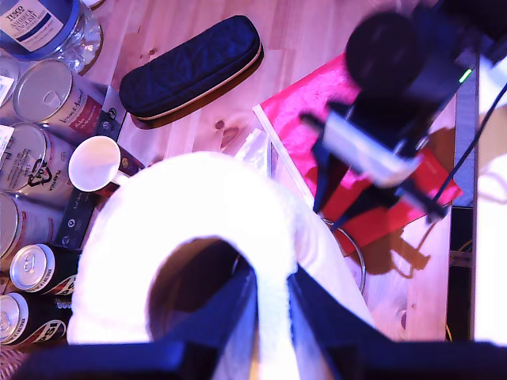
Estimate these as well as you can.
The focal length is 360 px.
To grasp the dark pencil case at (189, 72), the gripper must open about 0.087 m.
Tip to tip, the dark pencil case at (189, 72) measures about 0.230 m.
The 3D distance between the white cup at (96, 162) and the dark pencil case at (189, 72) comes to 0.190 m.
